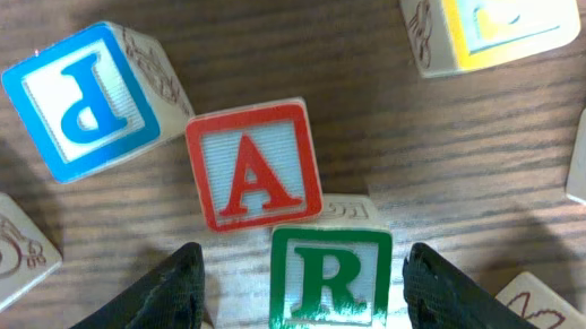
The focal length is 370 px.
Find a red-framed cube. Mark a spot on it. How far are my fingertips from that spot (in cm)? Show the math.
Where the fingertips would meet: pixel (297, 264), depth ≈ 9.5 cm
Red-framed cube: pixel (249, 141), depth ≈ 8.7 cm
Ahead = object depth − fingertip depth = 8.7 − 9.5 = -0.8 cm
Right of the fingertips ≈ -1.1 cm
Down from the fingertips ≈ -3.2 cm
Total distance = √(ahead² + right² + down²) = √((-0.8)² + (-1.1)² + (-3.2)²) = 3.5 cm
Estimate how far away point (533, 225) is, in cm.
12.1
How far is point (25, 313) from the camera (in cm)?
12.5
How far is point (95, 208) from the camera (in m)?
0.121
